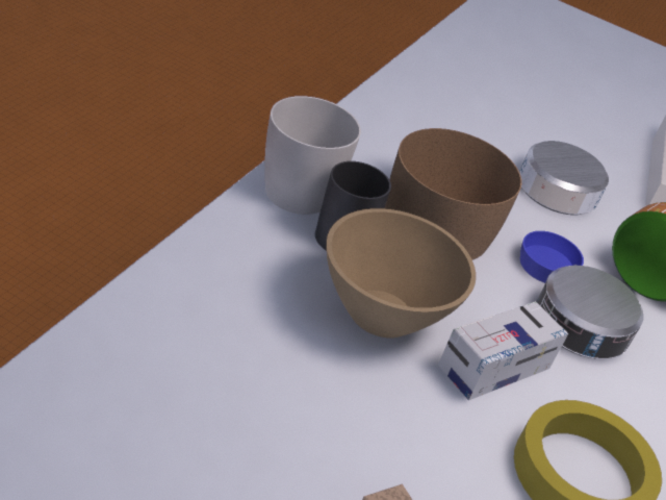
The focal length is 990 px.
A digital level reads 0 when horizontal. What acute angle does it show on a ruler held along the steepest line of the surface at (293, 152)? 87°
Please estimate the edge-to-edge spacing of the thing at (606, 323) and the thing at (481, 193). 60 mm
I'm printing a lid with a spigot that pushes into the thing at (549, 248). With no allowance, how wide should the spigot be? 54 mm
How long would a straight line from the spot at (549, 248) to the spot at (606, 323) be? 132 mm
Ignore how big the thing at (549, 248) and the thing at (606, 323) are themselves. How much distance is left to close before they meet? 4 mm
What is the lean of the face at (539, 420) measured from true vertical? 90°
